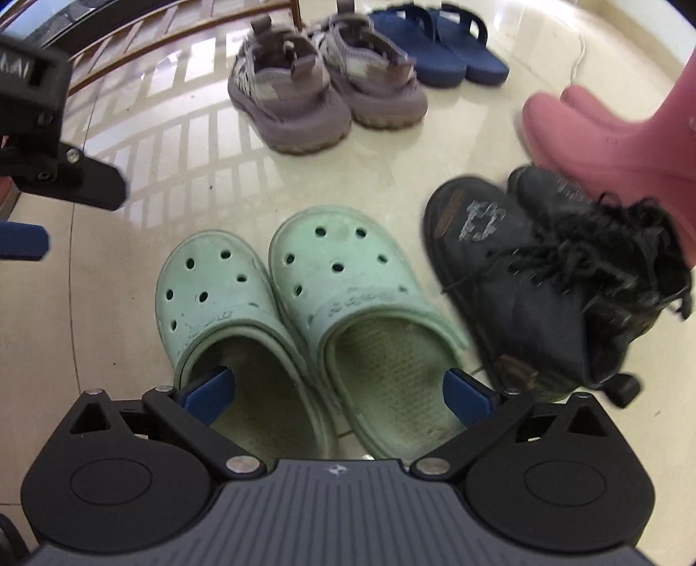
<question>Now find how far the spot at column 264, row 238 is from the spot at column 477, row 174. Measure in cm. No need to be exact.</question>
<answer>18cm</answer>
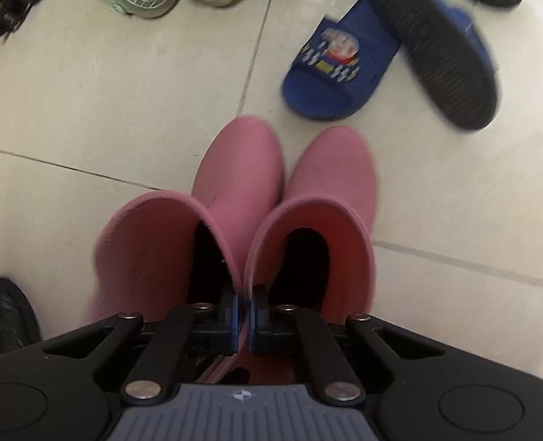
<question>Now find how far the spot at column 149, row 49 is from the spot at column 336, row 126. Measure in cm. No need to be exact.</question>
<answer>26cm</answer>
